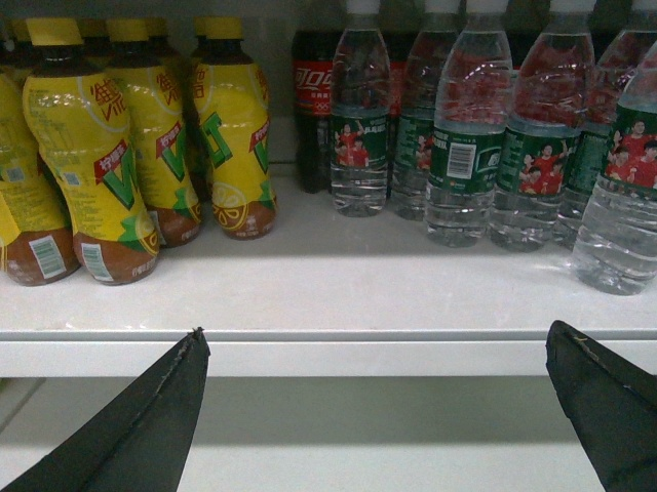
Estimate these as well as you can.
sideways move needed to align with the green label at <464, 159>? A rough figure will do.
0.11m right.
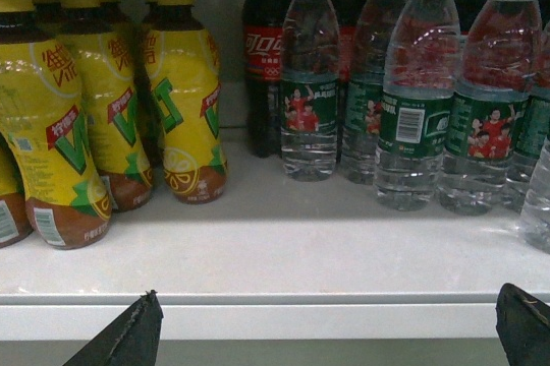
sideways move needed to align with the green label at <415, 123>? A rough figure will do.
0.11m right.
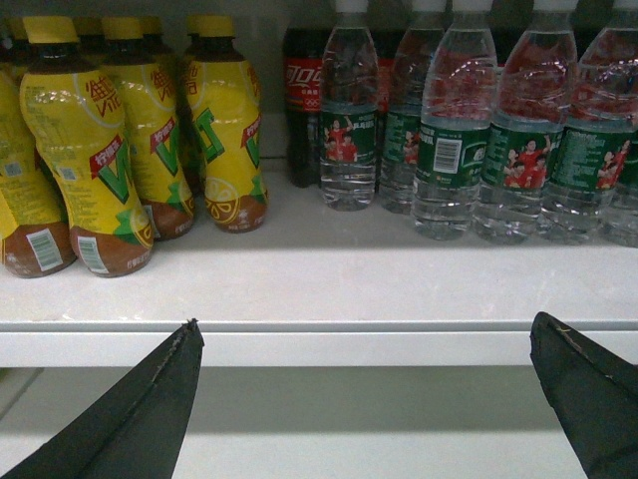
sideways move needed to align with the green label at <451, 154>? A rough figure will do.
0.11m right.
